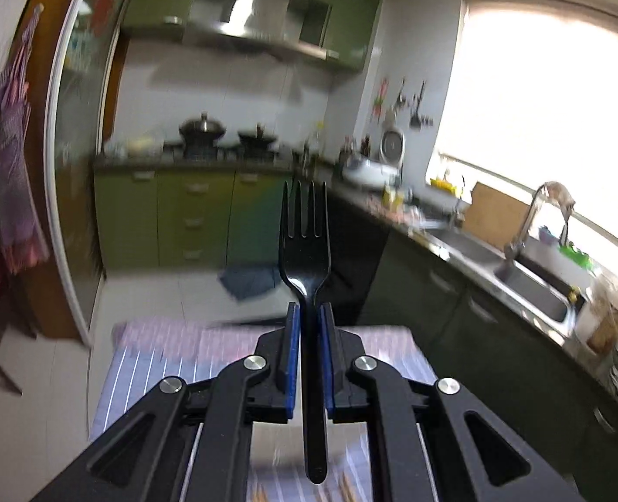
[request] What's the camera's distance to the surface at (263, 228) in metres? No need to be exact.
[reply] 1.8
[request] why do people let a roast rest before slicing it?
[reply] resting helps the meat hold onto its juices so less runs out when you cut it.
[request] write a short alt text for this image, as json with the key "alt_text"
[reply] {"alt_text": "a robot gripper holding a black fork in a kitchen with green cabinets, a stove and a sink by a bright window"}
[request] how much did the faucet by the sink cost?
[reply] i can't tell what the faucet cost from a photo.
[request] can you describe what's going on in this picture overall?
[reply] a gripper is holding a black fork upright in a kitchen with green cabinets. behind it there's a surface covered with a striped cloth, and pots sit on the stove at the back. a counter with a sink runs along the right side under a bright window.
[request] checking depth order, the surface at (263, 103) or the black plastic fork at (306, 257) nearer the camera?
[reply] black plastic fork at (306, 257)
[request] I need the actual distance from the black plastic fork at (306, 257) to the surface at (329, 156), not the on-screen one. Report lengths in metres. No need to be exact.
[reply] 2.2
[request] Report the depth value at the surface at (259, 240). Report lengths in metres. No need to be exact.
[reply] 1.9
